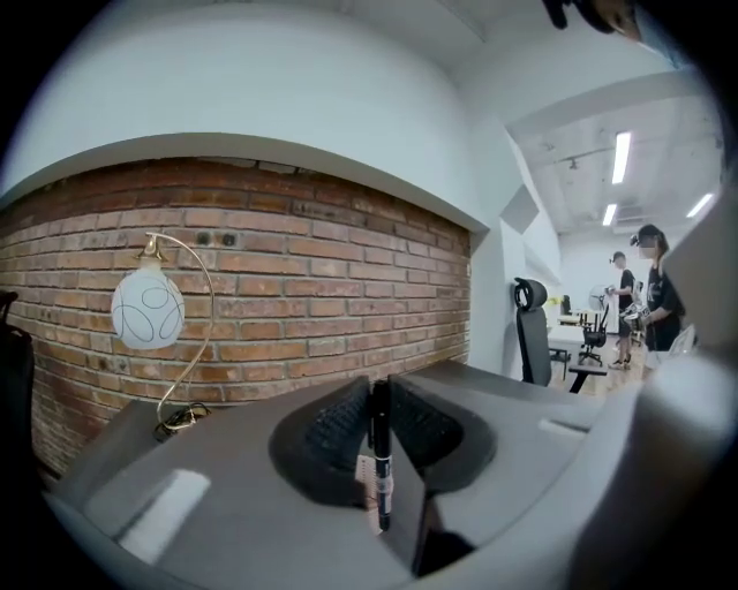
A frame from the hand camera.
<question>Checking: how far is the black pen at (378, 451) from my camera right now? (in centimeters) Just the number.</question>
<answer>9.7</answer>
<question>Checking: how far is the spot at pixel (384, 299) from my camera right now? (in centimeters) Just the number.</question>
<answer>59.8</answer>
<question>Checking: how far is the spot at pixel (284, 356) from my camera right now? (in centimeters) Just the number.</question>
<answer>43.3</answer>
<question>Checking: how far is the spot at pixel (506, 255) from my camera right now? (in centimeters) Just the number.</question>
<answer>74.6</answer>
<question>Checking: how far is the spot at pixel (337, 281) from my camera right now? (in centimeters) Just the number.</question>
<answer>51.4</answer>
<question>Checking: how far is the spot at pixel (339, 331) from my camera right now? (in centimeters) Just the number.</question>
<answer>51.5</answer>
